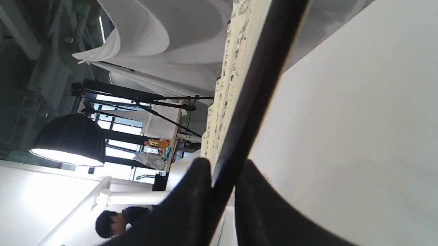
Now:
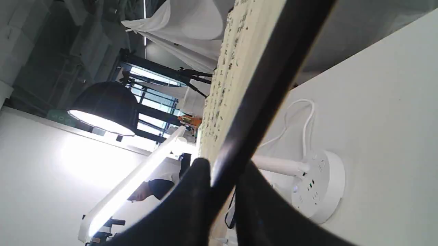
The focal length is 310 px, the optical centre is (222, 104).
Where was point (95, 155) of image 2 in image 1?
[64, 192]
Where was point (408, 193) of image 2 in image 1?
[316, 219]
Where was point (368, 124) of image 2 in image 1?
[286, 149]
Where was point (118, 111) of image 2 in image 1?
[83, 143]
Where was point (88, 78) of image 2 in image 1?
[50, 111]
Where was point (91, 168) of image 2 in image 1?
[61, 207]
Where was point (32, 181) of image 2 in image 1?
out of view
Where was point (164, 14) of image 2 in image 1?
[114, 42]
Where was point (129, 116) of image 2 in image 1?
[96, 147]
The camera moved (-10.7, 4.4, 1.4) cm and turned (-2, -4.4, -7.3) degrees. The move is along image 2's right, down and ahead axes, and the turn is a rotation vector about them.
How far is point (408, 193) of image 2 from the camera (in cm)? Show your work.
In image 1: (316, 219)
Lens distortion: small
Corrected for the turn = (316, 219) rotated by (2, 4.4, 7.3) degrees = (326, 222)
Parallax in x = 326 − 408 = -82 px
Pixels from centre = 326 − 222 = 104 px
Depth = (focal length × move right − pixels from centre × move ahead) ÷ parallax = (310 × (-10.7) − 104 × 1.4) ÷ (-82) = (-3317 − 145.6) ÷ (-82) = -3462.6 ÷ (-82) = 42.2 cm
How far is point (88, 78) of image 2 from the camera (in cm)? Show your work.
In image 1: (50, 111)
Lens distortion: small
Corrected for the turn = (50, 111) rotated by (2, 4.4, 7.3) degrees = (81, 81)
Parallax in x = 81 − 88 = -7 px, too small to triangulate
Depth by eye ≈ 561.5 cm
